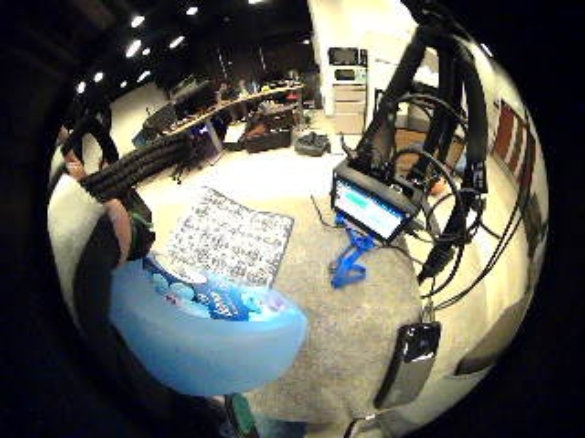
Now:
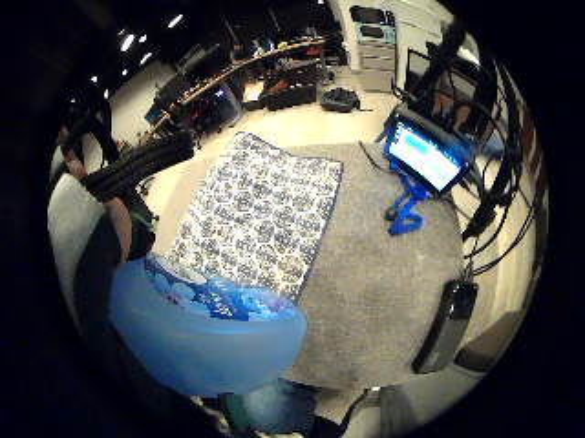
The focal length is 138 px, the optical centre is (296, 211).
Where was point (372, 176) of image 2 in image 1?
[319, 230]
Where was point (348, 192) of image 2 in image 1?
[295, 247]
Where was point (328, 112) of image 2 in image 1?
[301, 156]
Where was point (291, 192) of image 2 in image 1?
[245, 247]
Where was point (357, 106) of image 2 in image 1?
[328, 150]
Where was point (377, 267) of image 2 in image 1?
[321, 319]
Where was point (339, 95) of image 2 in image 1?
[311, 140]
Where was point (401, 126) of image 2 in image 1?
[340, 184]
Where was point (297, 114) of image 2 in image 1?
[272, 157]
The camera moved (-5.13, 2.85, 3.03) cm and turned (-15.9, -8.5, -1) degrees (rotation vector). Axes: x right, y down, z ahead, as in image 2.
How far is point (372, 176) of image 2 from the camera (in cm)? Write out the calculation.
In image 1: (319, 230)
Lens distortion: too large to triangulate
Estimated depth ~ 22.2 cm
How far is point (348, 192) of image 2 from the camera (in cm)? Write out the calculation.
In image 1: (295, 247)
Lens distortion: small
Corrected for the turn = (295, 247) rotated by (15.9, 8.5, 1) degrees = (315, 208)
Shift in x = 315 - 348 = -33 px
Pixels from centre = 315 - 296 = 19 px
Depth = (focal length * move right - pixels from centre * move ahead) / shift = (138 * (-5.13) - 19 * 3.03) / (-33) = (-707.94 - 57.57) / (-33) = -765.51 / (-33) = 23.2 cm
